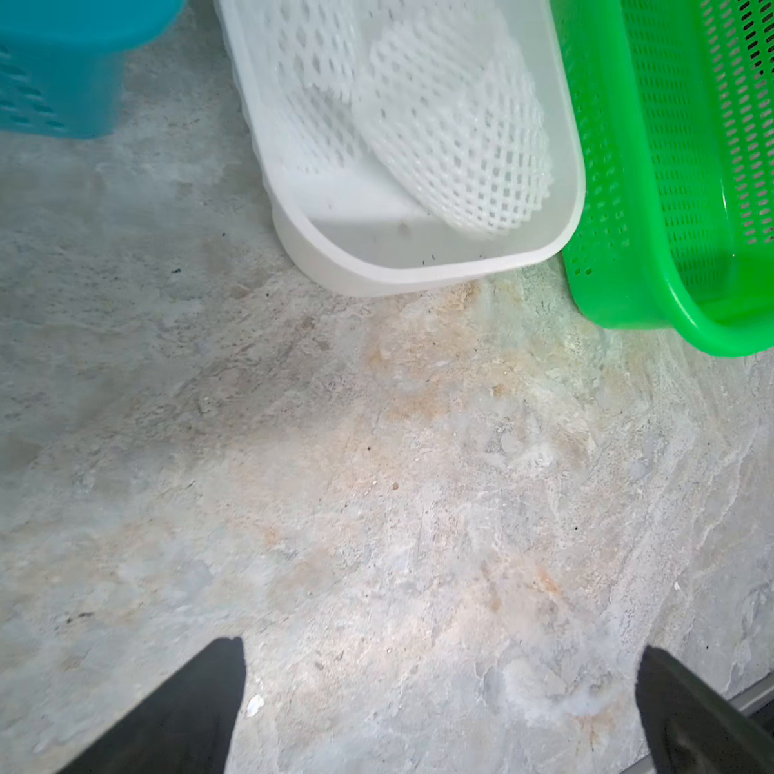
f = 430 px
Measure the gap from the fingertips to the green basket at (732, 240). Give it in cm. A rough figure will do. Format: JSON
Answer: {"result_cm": 43}
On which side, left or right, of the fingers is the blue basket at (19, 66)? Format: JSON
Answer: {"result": "left"}
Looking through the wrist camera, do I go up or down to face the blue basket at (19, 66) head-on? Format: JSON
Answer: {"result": "up"}
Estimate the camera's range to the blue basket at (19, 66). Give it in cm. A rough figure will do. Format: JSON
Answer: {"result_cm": 13}
